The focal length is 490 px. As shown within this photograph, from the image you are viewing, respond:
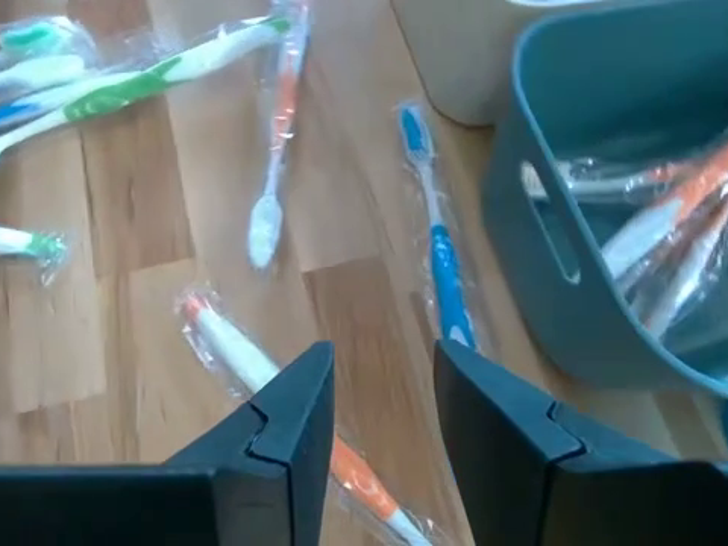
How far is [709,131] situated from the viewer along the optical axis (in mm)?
268

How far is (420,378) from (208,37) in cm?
21.1

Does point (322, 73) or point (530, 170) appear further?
point (322, 73)

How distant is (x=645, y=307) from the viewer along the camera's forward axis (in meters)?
0.203

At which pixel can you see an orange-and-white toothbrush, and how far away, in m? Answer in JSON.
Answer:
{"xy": [361, 480], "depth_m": 0.188}

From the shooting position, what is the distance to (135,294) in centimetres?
20.6

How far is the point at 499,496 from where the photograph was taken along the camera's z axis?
74 millimetres

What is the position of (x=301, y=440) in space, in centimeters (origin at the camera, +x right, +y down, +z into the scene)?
(-0.8, 2.2, 6.4)

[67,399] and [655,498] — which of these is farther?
[67,399]

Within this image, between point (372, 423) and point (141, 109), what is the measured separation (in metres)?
0.188

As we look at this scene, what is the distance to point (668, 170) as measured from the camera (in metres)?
0.228

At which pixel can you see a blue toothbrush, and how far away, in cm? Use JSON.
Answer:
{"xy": [439, 249], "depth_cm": 22.7}

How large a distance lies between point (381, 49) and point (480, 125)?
72mm

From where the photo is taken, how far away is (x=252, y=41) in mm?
255

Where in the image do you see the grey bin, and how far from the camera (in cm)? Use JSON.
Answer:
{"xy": [639, 197], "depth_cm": 22.9}

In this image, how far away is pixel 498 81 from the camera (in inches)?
8.82

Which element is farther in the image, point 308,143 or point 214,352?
point 308,143

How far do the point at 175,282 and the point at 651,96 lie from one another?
0.240 m

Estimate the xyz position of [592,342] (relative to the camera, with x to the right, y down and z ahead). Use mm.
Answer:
(79, 24, 174)

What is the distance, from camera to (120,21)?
0.260 metres
